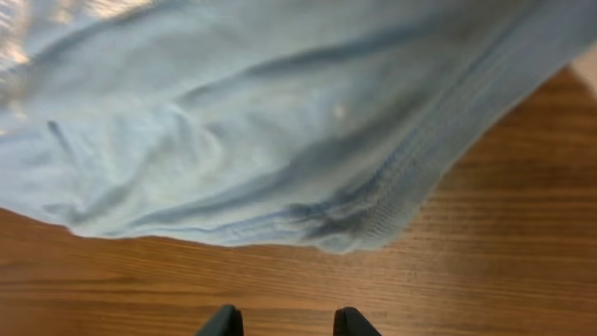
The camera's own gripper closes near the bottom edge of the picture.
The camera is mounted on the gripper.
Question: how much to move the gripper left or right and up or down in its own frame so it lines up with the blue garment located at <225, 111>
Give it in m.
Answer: Move 0.026 m to the left and 0.034 m up.

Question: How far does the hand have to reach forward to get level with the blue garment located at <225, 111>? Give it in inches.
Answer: 3.4 in more.

